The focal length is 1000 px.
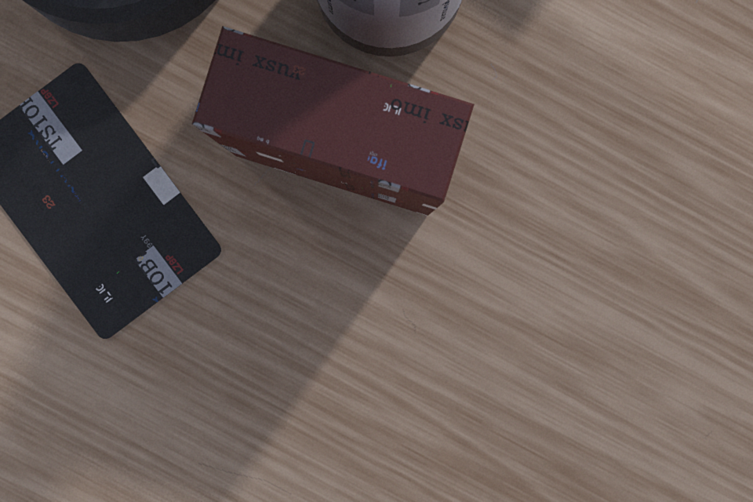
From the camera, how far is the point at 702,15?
358 mm

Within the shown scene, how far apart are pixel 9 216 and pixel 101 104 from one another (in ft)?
0.17

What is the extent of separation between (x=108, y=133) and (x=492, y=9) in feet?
0.47

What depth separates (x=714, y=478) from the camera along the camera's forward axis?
35.7cm

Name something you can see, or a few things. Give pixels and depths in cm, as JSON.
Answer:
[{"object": "card", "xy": [96, 202], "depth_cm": 35.7}]

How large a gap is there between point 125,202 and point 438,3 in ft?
0.44

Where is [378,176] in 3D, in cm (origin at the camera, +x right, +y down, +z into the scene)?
(0.1, -2.0, 27.0)

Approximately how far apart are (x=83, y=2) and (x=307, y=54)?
0.316 ft

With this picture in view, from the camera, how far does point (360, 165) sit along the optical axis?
10.64 inches

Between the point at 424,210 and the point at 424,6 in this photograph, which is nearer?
the point at 424,6

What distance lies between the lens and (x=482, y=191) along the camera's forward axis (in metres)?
0.36

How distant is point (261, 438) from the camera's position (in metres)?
0.36

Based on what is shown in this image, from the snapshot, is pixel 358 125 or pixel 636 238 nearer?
pixel 358 125

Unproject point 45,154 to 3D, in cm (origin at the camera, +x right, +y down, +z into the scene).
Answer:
(-11.8, -3.5, 35.7)

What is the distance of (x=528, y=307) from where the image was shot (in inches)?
14.06

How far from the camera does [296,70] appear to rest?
0.887ft

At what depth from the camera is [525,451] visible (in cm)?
35.7

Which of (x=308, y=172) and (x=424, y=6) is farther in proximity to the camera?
(x=308, y=172)
